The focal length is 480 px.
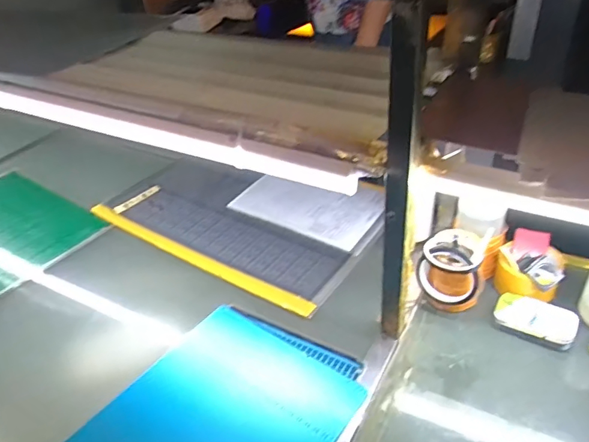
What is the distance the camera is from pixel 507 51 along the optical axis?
1.595 m

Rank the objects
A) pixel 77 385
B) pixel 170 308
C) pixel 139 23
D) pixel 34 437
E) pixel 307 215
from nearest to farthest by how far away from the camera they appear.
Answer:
1. pixel 34 437
2. pixel 77 385
3. pixel 307 215
4. pixel 170 308
5. pixel 139 23

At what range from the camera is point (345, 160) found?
58.1 cm

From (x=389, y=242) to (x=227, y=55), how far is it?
0.507 meters

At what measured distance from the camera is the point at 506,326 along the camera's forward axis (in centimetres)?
72.0

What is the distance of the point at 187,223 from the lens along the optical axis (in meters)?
1.007

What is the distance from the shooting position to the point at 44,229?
106.2 centimetres

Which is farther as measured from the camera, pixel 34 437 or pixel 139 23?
pixel 139 23

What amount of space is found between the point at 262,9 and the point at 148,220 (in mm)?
1781

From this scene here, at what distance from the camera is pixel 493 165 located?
0.545 meters

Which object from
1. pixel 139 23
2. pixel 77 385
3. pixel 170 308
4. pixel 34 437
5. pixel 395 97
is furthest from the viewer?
pixel 139 23

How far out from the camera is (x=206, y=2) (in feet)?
8.009

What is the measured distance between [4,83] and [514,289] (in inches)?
37.32

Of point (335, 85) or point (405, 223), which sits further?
point (335, 85)

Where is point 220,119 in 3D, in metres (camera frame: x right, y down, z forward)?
(-0.099, -0.137, 0.656)

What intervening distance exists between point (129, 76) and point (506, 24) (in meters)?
1.306

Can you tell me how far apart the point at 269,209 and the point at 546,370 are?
599mm

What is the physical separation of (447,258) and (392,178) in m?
0.217

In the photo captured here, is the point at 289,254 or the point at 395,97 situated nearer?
the point at 395,97

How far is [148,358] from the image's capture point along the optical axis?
0.873m

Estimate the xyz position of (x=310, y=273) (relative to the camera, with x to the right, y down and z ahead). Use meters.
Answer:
(0.030, 0.094, 0.859)

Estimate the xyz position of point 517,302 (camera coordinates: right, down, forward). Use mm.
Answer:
(348, 128, 730)

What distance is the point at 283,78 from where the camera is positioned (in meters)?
0.813
